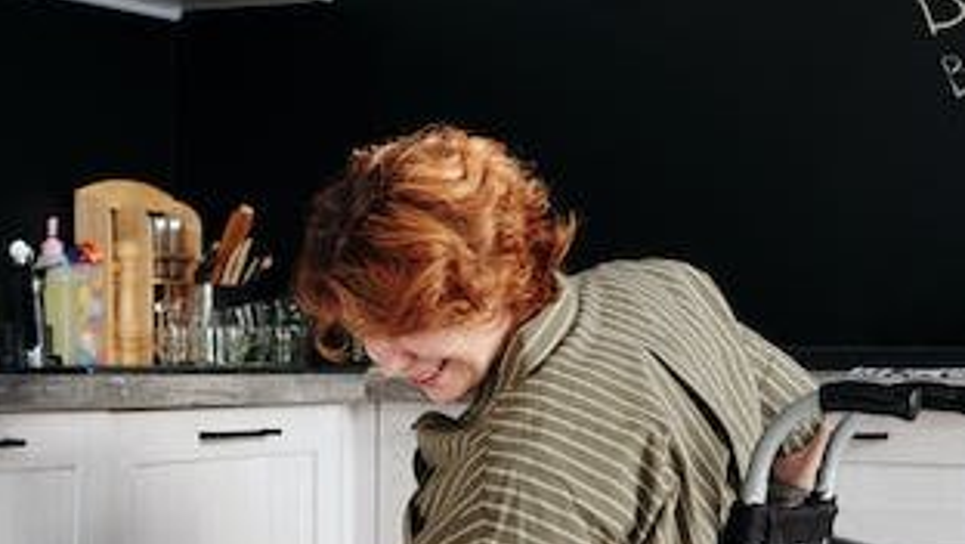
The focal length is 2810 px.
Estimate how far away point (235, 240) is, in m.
4.38
